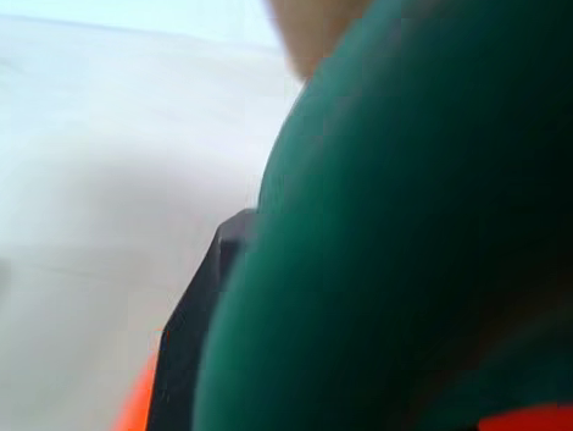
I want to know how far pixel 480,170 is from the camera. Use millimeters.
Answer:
71 mm
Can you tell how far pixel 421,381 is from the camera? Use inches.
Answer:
2.8 in
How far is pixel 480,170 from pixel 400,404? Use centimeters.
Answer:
3.4 cm
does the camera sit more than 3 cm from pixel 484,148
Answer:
yes
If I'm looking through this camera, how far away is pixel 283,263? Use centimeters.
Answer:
7.0 cm
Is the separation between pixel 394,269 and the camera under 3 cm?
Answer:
no
